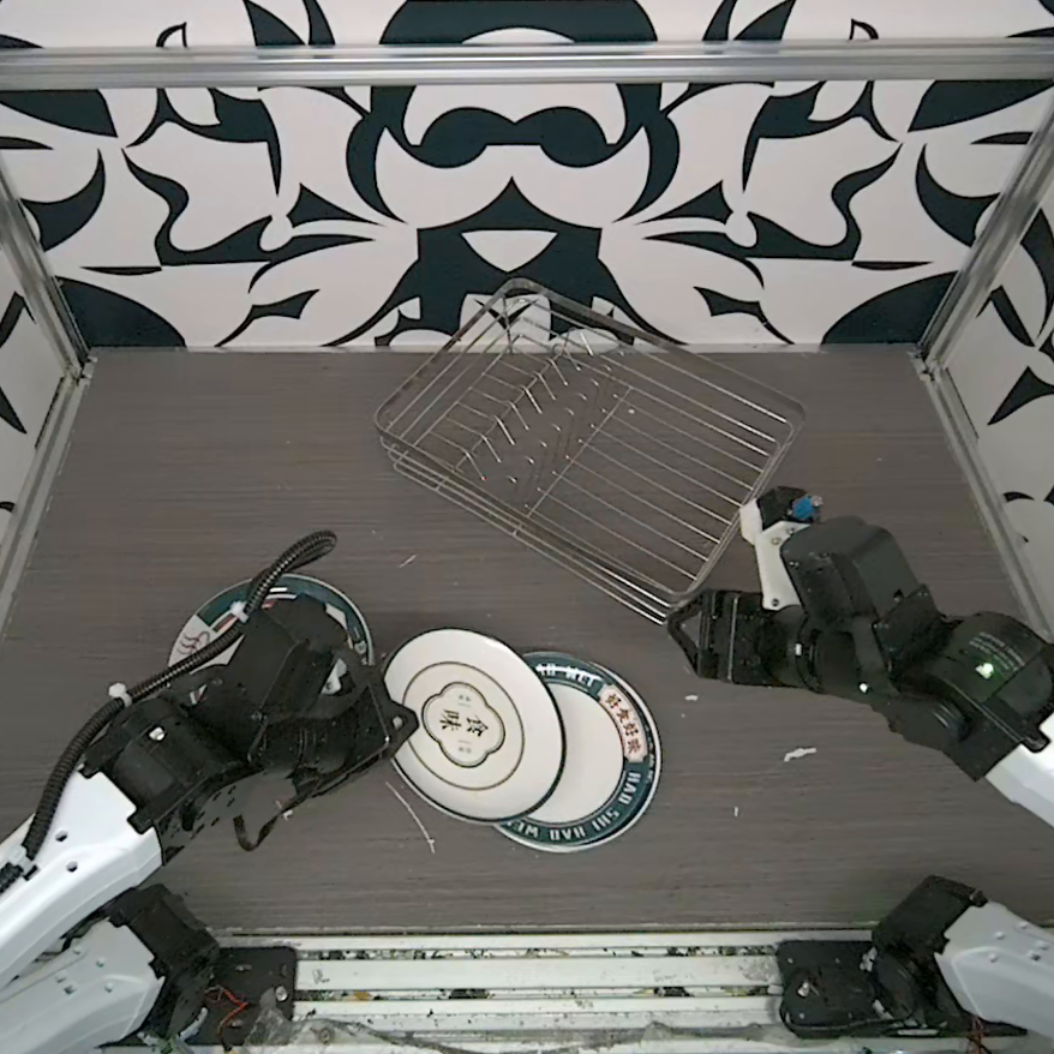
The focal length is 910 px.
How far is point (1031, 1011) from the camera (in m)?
0.584
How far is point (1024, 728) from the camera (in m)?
0.481
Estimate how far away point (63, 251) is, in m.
1.146
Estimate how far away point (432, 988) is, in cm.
76.7
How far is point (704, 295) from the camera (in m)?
1.217
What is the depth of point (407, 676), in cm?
79.3
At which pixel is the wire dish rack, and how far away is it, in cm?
(628, 459), 109.6 cm
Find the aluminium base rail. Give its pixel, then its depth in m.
(413, 1000), 0.766 m
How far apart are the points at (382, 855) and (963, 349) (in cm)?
98.9
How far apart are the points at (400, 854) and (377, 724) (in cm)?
23.9
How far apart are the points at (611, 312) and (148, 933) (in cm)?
89.0
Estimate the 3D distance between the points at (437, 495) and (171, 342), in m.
0.470
